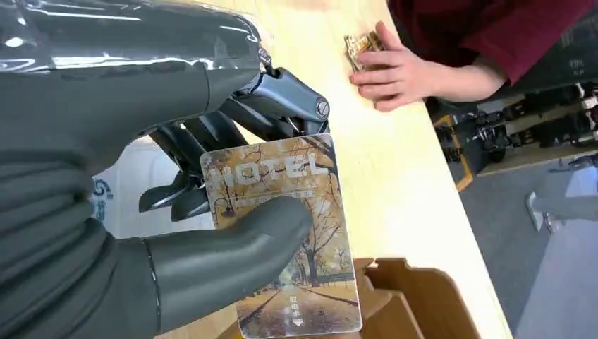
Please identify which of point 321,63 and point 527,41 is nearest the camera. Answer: Point 321,63.
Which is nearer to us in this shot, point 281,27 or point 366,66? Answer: Point 281,27.
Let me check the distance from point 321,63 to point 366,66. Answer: 77 millimeters.
